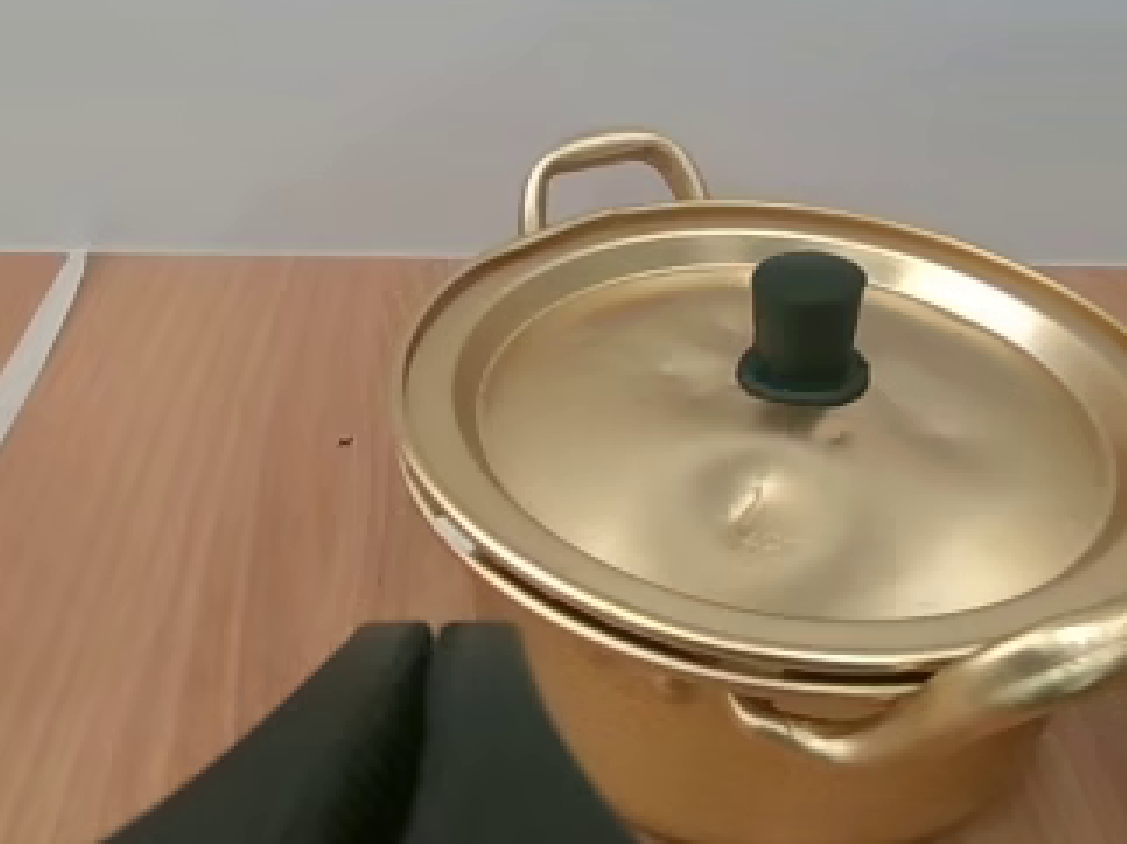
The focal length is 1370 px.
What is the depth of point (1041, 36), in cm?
46.3
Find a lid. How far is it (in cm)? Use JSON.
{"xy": [775, 436], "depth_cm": 27.3}
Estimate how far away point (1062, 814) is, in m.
0.288
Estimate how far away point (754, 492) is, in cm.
26.2
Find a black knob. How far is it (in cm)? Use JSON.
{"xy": [806, 362], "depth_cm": 27.8}
